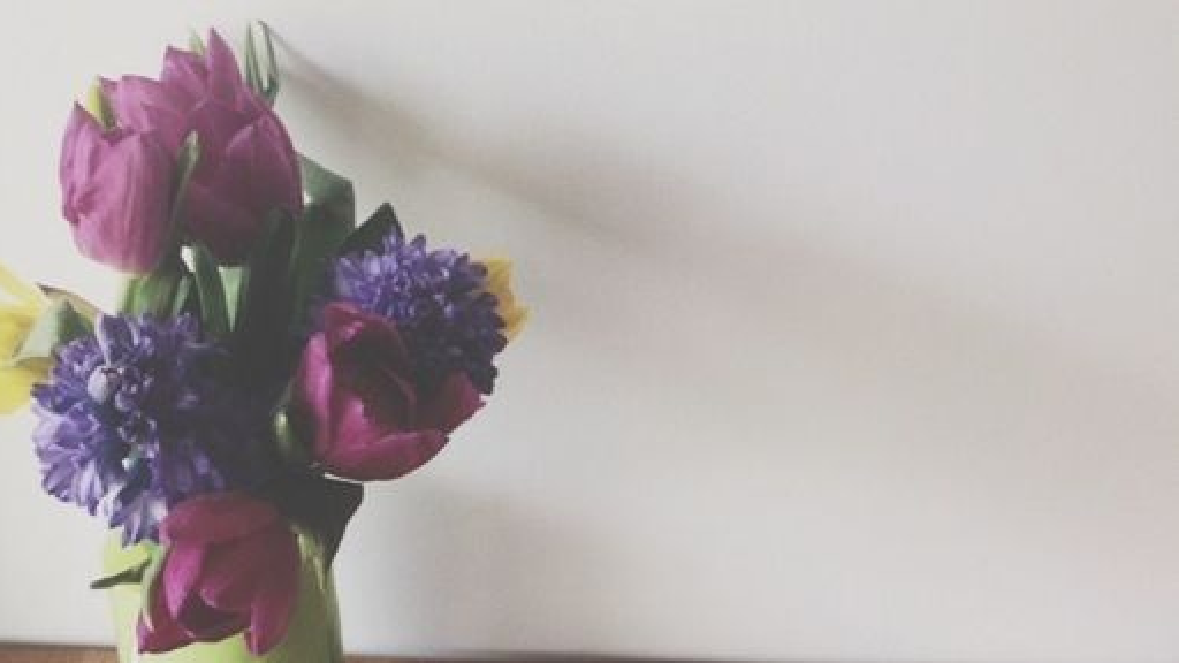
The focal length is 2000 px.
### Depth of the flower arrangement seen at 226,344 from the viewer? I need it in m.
0.694 metres or so.

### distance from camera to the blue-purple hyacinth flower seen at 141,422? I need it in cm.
That's 63.1 centimetres.

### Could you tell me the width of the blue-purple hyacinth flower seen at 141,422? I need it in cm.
Close to 7.2 centimetres.

